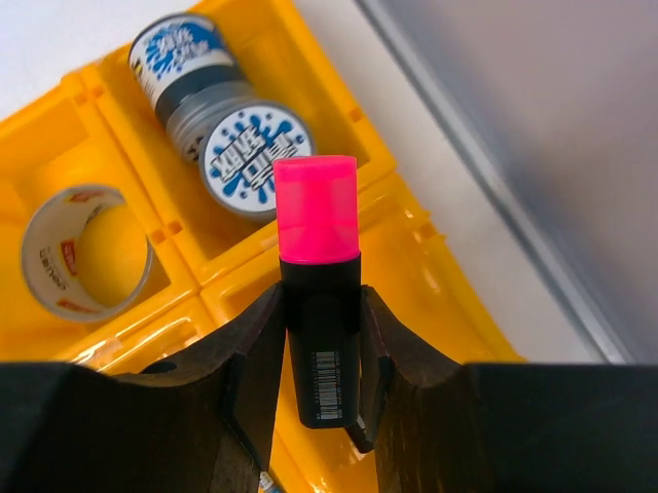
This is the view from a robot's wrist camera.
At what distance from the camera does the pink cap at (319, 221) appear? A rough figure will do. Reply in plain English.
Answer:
Seen from the camera, the pink cap at (319, 221) lies at a depth of 12 cm.
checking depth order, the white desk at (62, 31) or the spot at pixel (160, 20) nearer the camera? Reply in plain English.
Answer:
Between the white desk at (62, 31) and the spot at pixel (160, 20), the one closer to the camera is the spot at pixel (160, 20).
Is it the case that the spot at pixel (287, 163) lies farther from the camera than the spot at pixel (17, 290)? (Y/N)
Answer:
N
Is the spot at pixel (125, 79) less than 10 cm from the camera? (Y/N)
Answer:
N
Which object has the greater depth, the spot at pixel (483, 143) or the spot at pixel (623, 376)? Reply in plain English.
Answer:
As for the spot at pixel (483, 143) and the spot at pixel (623, 376), the farther away is the spot at pixel (483, 143).
